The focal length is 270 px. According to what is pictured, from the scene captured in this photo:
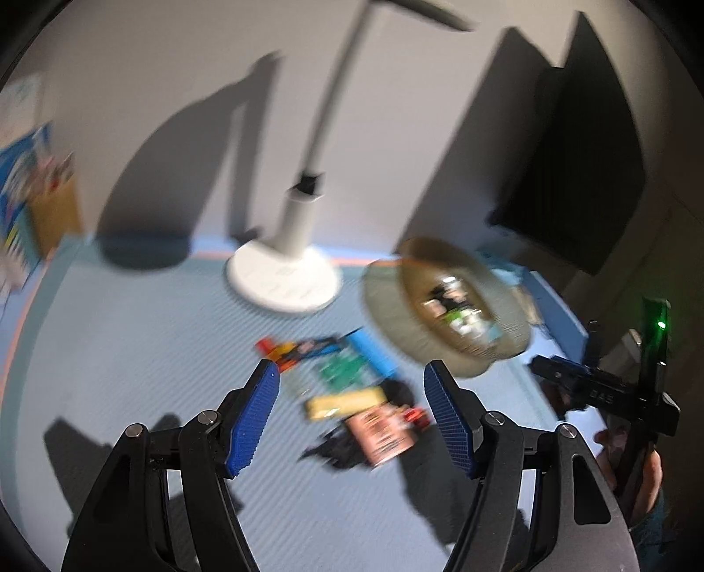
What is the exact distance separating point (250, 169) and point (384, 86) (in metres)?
0.233

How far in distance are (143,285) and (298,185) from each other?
23.9 centimetres

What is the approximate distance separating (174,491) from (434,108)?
1.891 feet

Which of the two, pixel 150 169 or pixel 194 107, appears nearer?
pixel 194 107

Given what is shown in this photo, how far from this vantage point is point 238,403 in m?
0.081

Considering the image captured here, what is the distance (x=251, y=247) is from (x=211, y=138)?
0.572ft

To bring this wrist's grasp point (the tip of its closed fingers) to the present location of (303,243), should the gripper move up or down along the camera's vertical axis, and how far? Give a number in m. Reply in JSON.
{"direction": "up", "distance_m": 0.107}

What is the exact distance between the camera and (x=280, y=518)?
0.523ft

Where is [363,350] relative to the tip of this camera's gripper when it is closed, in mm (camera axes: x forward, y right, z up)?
(185, 17, -32)

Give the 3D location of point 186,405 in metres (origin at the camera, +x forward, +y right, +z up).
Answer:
(0.202, -0.151, -0.102)

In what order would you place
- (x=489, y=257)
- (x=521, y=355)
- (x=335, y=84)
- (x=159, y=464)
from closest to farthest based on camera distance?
(x=159, y=464) < (x=335, y=84) < (x=521, y=355) < (x=489, y=257)

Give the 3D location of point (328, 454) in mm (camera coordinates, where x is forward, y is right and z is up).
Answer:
(218, -19, -148)

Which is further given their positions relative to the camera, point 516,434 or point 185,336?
point 185,336

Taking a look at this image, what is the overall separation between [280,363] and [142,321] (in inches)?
6.62

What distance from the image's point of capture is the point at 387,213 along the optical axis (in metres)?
0.476

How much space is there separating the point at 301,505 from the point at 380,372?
0.174m

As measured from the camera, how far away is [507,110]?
0.365m

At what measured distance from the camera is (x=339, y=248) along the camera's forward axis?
1.634 ft

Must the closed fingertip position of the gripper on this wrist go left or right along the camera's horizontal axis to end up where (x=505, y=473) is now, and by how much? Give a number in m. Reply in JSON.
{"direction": "right", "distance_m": 0.040}

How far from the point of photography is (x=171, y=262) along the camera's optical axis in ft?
1.029

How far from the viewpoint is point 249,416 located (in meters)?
0.080

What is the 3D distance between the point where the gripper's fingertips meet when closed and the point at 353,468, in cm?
15.4

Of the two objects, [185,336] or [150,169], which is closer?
[185,336]

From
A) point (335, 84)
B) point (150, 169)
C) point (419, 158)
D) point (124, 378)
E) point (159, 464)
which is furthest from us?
point (419, 158)

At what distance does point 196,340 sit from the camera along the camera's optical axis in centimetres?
25.4

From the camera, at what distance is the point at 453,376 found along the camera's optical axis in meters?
0.347

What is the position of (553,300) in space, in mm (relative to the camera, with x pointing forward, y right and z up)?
(571, 544, -16)
